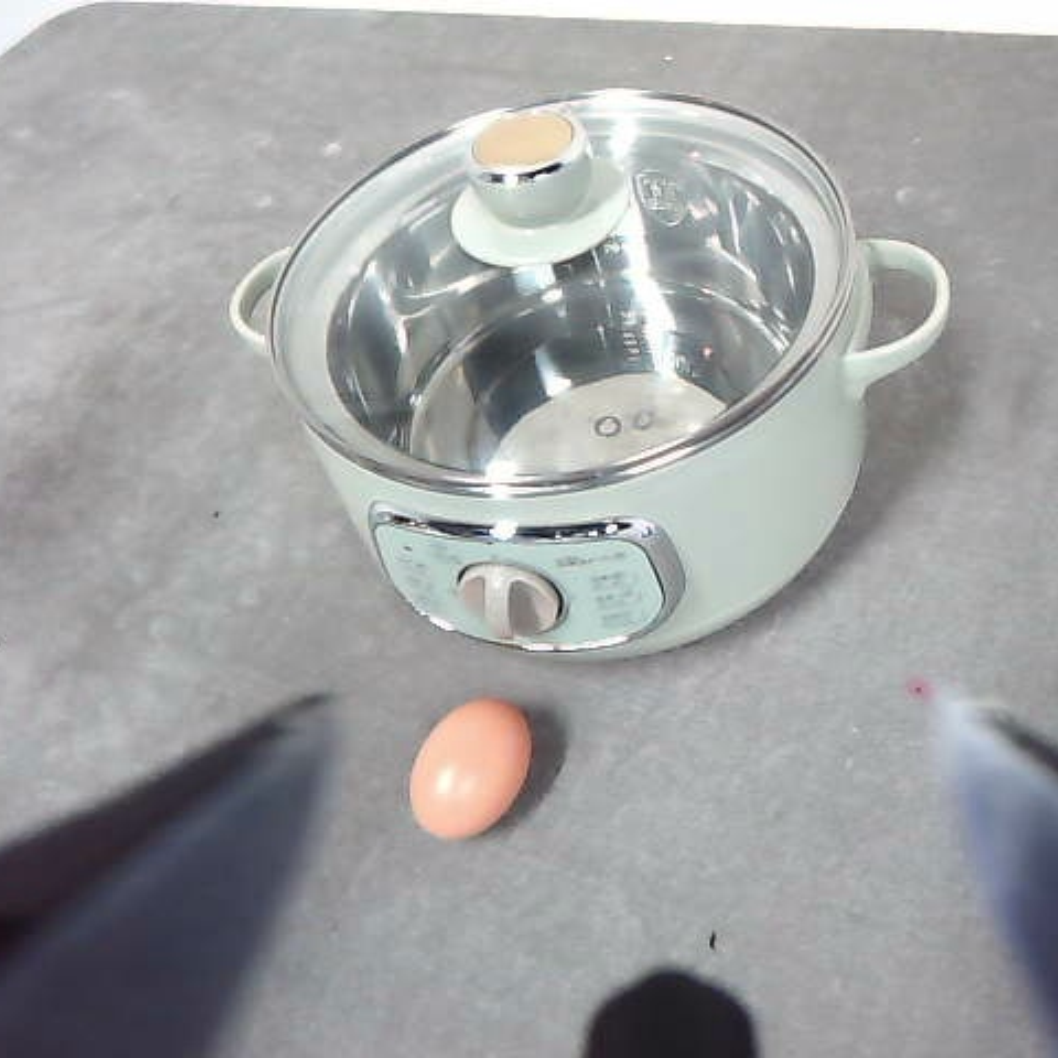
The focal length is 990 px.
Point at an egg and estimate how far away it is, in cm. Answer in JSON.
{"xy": [470, 768], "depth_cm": 38.6}
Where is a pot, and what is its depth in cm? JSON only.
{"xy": [600, 519], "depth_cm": 34.5}
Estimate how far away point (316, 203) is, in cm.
69.5
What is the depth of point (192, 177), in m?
0.737
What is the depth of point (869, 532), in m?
0.466
